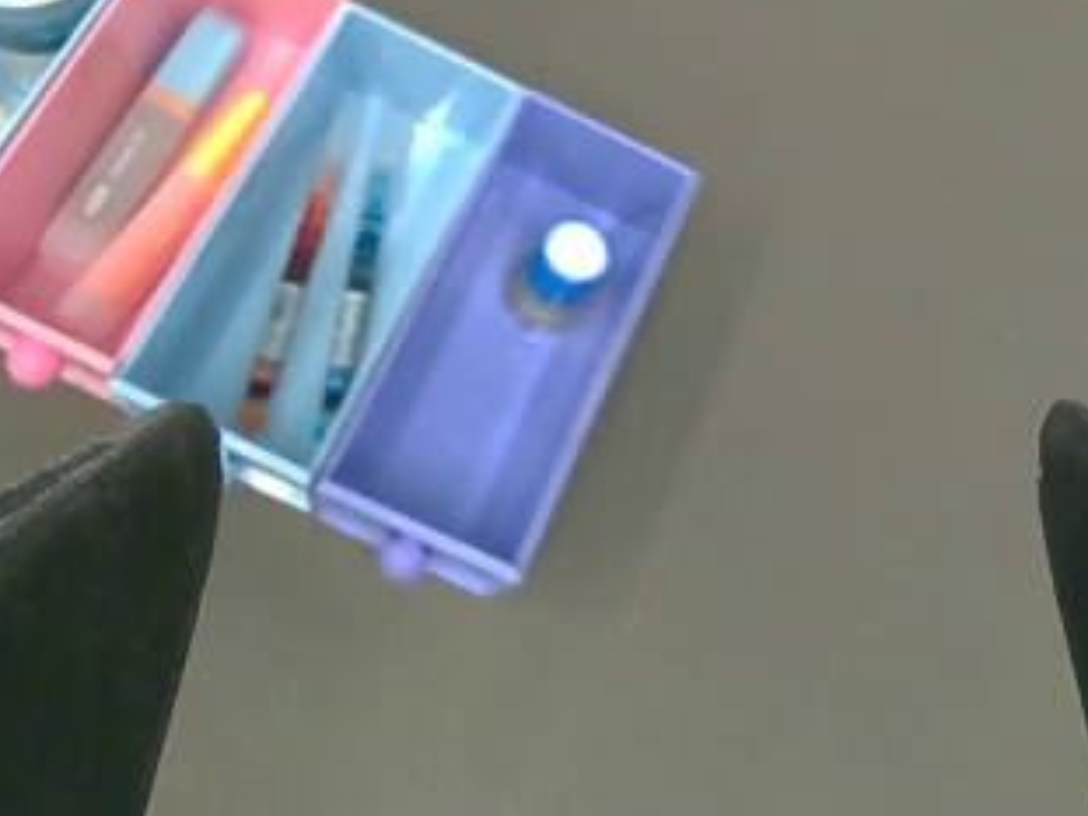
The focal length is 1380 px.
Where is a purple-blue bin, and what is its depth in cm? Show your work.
Location: (463, 425)
Endpoints: (400, 575), (599, 127)
Size in pixels = √((599 - 400)² + (575 - 127)²) = 490 px
Real size ≈ 18.1 cm
Distance = focal length × real size / size in pixels = 1380 × 18.1 / 490 = 51.0 cm
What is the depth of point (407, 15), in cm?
60.0
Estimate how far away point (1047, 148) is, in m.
0.643
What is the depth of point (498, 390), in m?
0.548
